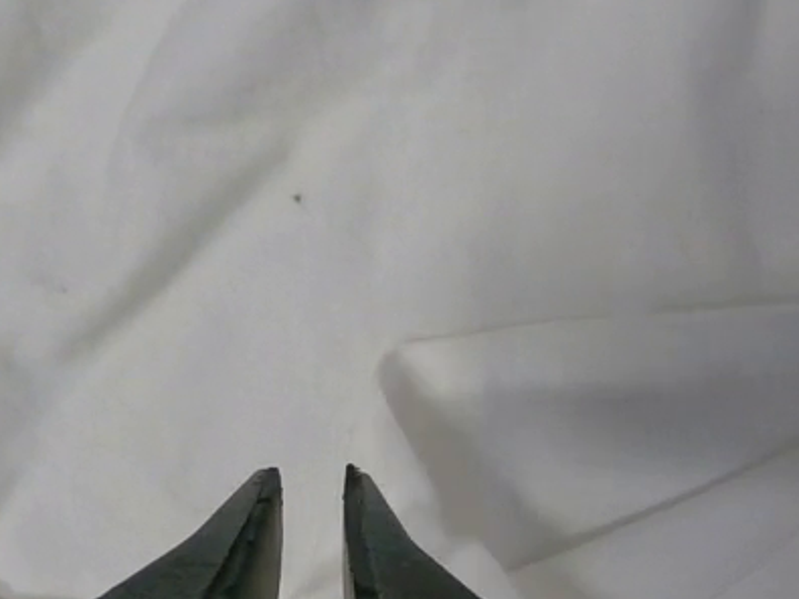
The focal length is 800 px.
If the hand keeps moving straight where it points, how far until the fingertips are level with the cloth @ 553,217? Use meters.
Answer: Measured along the approach axis, the fingertips are short of the cloth @ 553,217 by 0.069 meters.
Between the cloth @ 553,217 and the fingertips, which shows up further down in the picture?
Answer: In the picture, the fingertips appear further down.
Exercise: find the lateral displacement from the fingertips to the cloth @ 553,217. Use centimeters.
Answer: Measured left/right from the fingertips, the cloth @ 553,217 sits 5.5 centimeters right.
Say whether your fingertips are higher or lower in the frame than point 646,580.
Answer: In the frame, the fingertips appear higher than point 646,580.
